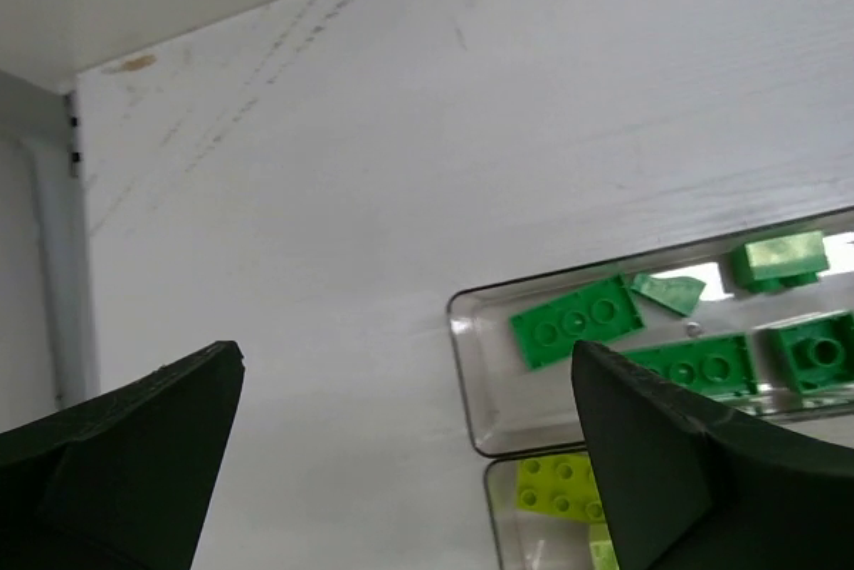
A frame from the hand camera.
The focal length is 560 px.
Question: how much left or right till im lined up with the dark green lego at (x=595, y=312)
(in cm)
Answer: 9.5 right

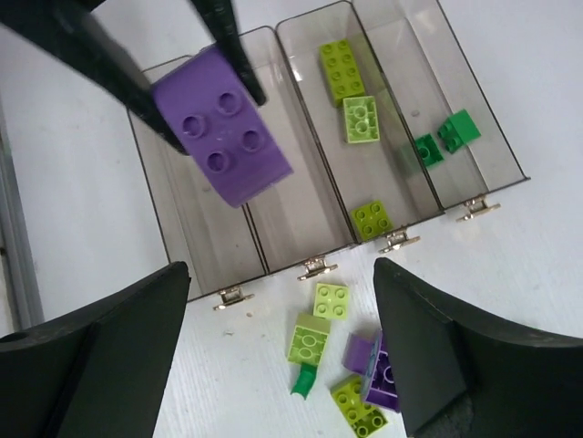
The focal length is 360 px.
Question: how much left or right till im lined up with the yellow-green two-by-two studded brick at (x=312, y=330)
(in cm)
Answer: 2.3 right

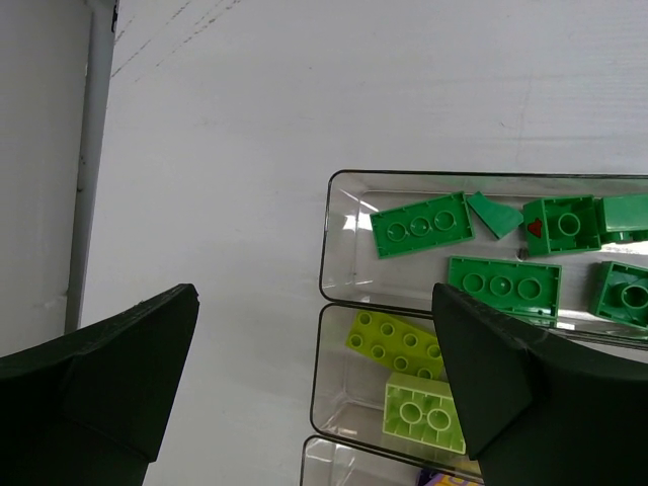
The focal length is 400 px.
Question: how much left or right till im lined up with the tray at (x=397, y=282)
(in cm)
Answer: 5.5 right

